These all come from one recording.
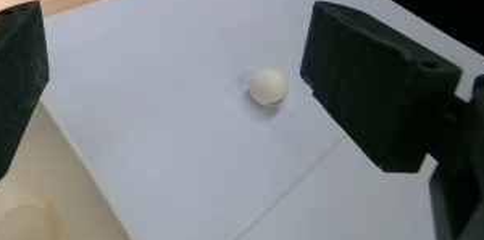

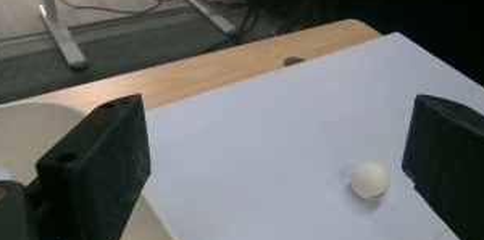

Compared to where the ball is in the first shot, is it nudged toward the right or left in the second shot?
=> right
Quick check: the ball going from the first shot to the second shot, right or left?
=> right
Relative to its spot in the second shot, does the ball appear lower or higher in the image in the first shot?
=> higher
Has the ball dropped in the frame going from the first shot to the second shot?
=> yes
